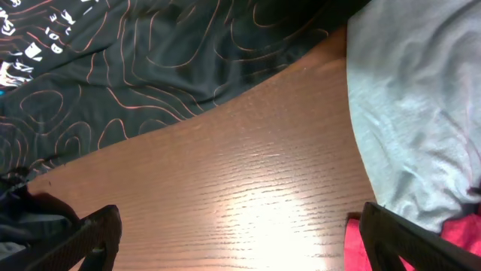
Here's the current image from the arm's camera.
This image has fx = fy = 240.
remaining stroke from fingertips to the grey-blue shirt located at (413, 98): 11 centimeters
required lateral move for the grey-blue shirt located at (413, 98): Right
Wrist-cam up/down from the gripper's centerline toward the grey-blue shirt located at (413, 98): Up
